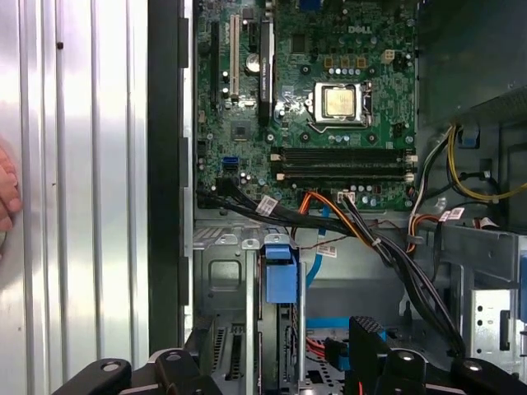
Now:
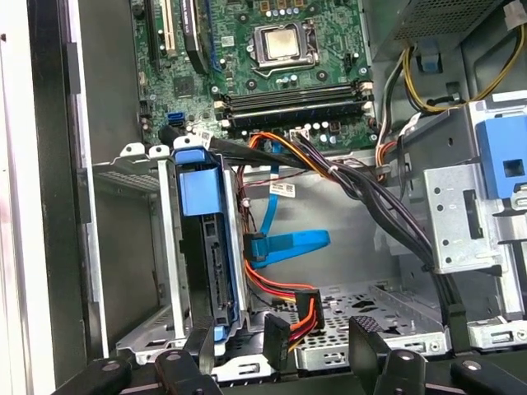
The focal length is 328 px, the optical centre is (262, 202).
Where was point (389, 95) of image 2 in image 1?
[429, 167]
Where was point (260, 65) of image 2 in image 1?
[316, 120]
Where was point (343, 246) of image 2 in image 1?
[365, 294]
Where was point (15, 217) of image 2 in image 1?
[61, 231]
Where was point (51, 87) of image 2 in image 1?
[164, 183]
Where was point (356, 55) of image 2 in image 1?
[407, 125]
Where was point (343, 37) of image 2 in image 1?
[397, 103]
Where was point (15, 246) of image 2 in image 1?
[60, 258]
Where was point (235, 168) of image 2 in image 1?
[289, 229]
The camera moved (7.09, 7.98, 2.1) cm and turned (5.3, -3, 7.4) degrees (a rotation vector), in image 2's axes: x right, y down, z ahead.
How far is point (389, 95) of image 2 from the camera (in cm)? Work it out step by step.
Same point in image 1: (429, 167)
Lens distortion: small
With the camera's turn undone = (429, 167) rotated by (-5.3, 3, -7.4) degrees = (445, 174)
Disparity in y = 174 - 95 = 79 px
Pixels from centre = 174 - 202 = -28 px
Depth = (focal length * move down - pixels from centre * move ahead) / disparity = (328 * 7.98 - (-28) * 2.1) / 79 = (2617.44 - (-58.8)) / 79 = 2676.24 / 79 = 33.9 cm
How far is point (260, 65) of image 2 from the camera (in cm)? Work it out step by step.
Same point in image 1: (316, 120)
Lens distortion: small
With the camera's turn undone = (316, 120) rotated by (-5.3, 3, -7.4) degrees = (324, 144)
Disparity in y = 144 - 65 = 79 px
Pixels from centre = 144 - 202 = -58 px
Depth = (focal length * move down - pixels from centre * move ahead) / disparity = (328 * 7.98 - (-58) * 2.1) / 79 = (2617.44 - (-121.8)) / 79 = 2739.24 / 79 = 34.7 cm
